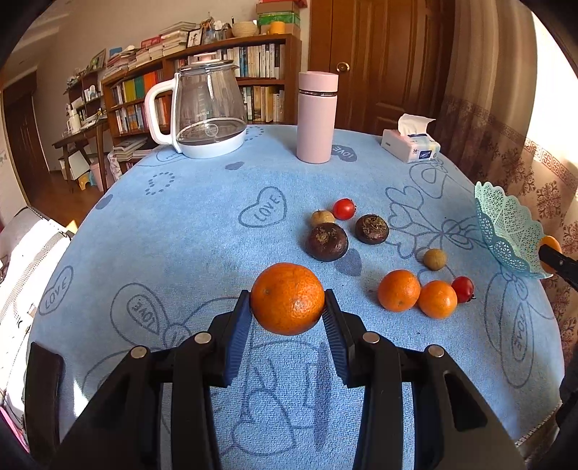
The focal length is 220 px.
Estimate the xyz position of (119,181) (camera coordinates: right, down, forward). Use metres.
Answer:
(-0.304, -0.103, 0.310)

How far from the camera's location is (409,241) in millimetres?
248

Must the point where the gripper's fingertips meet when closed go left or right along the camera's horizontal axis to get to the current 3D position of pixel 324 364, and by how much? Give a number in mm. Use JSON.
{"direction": "right", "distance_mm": 30}

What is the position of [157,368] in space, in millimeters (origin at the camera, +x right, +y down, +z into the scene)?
(-47, 48, 61)

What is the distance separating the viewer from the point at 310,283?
0.107 metres

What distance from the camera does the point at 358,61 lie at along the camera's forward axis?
901mm

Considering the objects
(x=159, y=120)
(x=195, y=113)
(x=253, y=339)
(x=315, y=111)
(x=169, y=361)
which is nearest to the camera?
(x=169, y=361)

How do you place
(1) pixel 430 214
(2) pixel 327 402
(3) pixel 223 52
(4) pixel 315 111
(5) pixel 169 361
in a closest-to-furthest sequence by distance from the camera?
(5) pixel 169 361 < (2) pixel 327 402 < (1) pixel 430 214 < (4) pixel 315 111 < (3) pixel 223 52

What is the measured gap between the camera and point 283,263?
0.382ft

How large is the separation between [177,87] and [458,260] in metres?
0.525

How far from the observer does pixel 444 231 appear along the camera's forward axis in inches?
10.30

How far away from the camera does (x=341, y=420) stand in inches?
4.54

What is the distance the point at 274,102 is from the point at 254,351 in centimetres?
121.0

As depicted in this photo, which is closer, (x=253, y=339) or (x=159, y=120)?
(x=253, y=339)

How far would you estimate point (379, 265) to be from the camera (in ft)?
0.731

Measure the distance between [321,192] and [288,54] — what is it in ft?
3.304

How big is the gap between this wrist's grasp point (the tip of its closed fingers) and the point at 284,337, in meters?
0.058

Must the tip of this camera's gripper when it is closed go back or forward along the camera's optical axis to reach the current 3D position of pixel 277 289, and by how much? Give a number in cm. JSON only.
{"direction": "back", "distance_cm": 2.8}

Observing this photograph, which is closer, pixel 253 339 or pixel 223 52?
pixel 253 339

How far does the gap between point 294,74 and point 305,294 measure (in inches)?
49.42

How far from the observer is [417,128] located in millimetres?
405

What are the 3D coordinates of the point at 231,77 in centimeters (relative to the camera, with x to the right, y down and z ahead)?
(-10.5, -30.6, 33.2)

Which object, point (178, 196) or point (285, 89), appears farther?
point (285, 89)

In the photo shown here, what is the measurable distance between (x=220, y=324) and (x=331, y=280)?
14.0 centimetres

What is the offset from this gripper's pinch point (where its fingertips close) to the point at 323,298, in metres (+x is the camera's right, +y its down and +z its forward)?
(0.019, -0.005, -0.022)

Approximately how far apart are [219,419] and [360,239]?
0.733ft

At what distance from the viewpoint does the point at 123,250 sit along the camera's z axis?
0.215 metres
